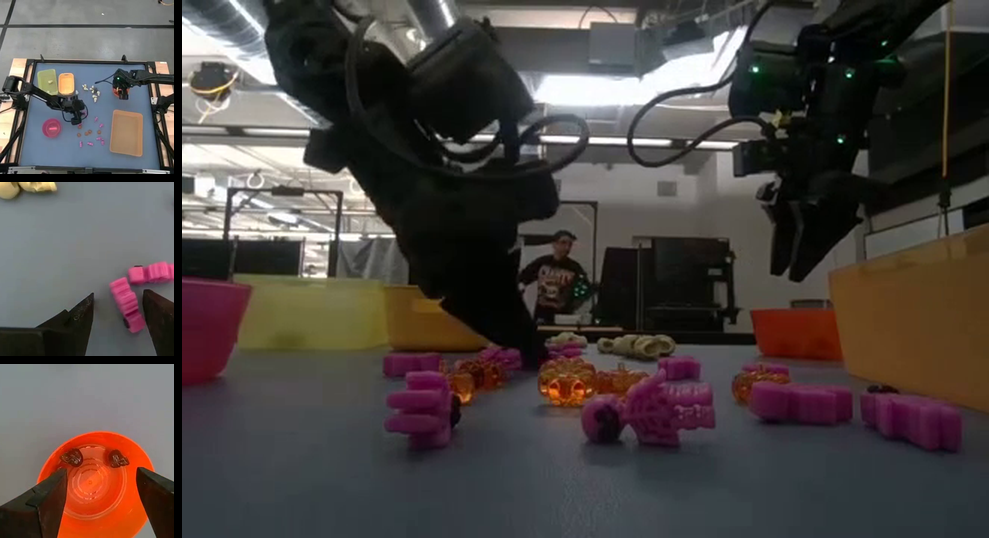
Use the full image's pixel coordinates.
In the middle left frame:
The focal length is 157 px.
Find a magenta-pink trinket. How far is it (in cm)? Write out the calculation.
Pixel: (127, 302)
Edge pixels: (117, 279), (140, 330)
Size in the image = sqrt((140 - 117)^2 + (330 - 279)^2) = 56 px
Physical size: about 3.4 cm
Distance = focal length * physical size / size in the image = 157 * 3.4 / 56 = 9.5 cm
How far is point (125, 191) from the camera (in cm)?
13.6
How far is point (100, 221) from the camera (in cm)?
12.6
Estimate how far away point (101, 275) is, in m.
0.113
